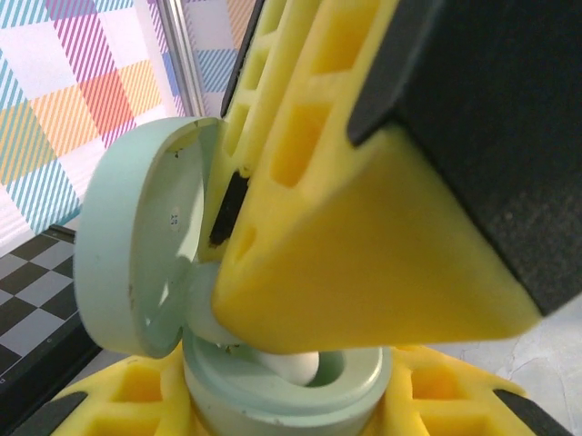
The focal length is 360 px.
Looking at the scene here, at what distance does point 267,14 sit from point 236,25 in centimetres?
71.9

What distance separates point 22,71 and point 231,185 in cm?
58.5

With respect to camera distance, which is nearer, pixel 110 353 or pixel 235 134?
pixel 235 134

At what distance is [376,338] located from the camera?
4.4 centimetres

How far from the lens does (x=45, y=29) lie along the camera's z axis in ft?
1.67

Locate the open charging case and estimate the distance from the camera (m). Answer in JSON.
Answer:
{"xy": [137, 263], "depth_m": 0.049}

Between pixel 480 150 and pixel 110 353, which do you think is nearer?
pixel 480 150

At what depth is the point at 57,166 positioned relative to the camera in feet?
1.80

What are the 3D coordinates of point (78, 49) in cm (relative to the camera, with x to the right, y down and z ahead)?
(-32.6, -26.7, 55.6)

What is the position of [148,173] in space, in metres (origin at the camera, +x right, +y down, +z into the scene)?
(-0.019, -0.006, 0.048)

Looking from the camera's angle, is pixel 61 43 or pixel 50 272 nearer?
pixel 50 272

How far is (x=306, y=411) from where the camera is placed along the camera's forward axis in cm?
5.2

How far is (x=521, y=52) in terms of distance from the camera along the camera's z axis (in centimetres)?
2.5

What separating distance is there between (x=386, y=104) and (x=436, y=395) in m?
0.06

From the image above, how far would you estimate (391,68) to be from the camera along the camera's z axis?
0.03 m

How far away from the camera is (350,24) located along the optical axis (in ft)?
0.12

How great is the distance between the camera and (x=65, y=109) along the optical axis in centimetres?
55.0

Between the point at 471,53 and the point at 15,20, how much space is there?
0.63m
